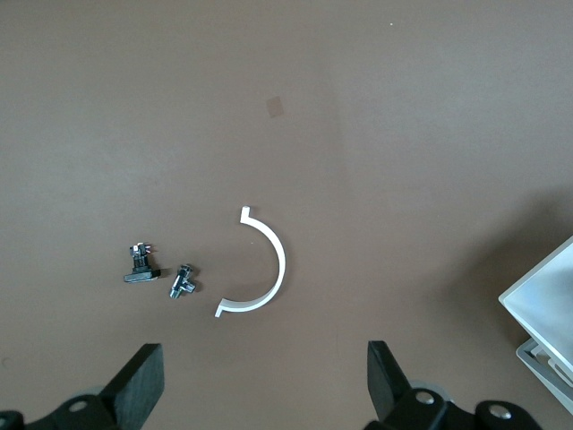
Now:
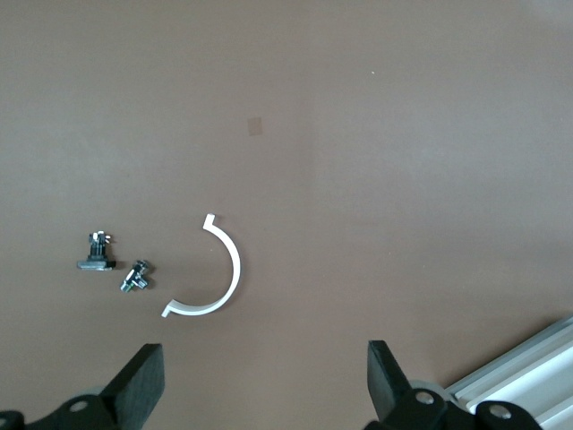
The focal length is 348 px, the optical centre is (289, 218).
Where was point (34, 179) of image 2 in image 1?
[66, 202]
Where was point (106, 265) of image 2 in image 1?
[152, 275]
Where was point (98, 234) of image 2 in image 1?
[138, 245]
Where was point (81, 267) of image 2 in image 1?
[128, 280]
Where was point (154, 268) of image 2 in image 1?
[198, 270]
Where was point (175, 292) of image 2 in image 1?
[224, 291]
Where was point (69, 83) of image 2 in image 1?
[80, 99]
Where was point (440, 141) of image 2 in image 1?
[477, 85]
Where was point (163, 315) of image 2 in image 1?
[216, 316]
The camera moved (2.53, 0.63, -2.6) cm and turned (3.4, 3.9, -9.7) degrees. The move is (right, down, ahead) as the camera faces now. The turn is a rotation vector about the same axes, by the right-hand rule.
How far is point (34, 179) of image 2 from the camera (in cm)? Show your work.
Match in image 1: (66, 202)
Lens distortion: small
With the camera's turn undone = (66, 202) rotated by (-3.4, -3.9, 9.7) degrees = (37, 181)
Disparity in x = 37 - 34 = 3 px, too small to triangulate
Depth by eye: about 60.1 cm
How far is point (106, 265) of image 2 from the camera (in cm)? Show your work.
Match in image 1: (152, 275)
Lens distortion: small
With the camera's turn undone = (152, 275) rotated by (-3.4, -3.9, 9.7) degrees = (113, 271)
Disparity in x = 113 - 106 = 7 px, too small to triangulate
Depth by eye: about 59.1 cm
